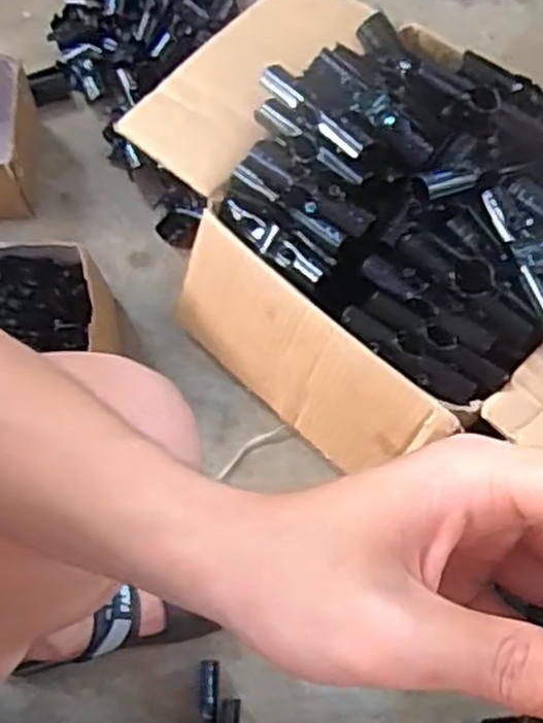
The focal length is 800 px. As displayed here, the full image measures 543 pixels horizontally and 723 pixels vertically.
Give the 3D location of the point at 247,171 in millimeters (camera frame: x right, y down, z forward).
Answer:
(-21, -169, 745)

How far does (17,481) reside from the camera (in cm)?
27.2

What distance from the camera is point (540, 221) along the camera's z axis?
2.283 ft

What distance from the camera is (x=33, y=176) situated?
917 mm

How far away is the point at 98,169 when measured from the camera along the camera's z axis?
0.93m

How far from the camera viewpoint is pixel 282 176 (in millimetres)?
724

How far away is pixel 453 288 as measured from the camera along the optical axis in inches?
26.92

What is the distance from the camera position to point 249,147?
75.5cm

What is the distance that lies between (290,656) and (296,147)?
1.929ft

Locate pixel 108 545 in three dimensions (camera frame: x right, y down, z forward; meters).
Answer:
(-0.052, 0.060, 0.254)

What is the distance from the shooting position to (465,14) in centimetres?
102.3

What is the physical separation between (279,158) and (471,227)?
0.598 feet

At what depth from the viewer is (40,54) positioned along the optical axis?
0.99 m

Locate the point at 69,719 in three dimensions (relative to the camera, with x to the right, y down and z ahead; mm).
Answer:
(-185, 331, 715)

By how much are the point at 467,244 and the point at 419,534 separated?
513mm

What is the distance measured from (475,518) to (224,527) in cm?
7.4

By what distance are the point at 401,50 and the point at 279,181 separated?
0.19 m
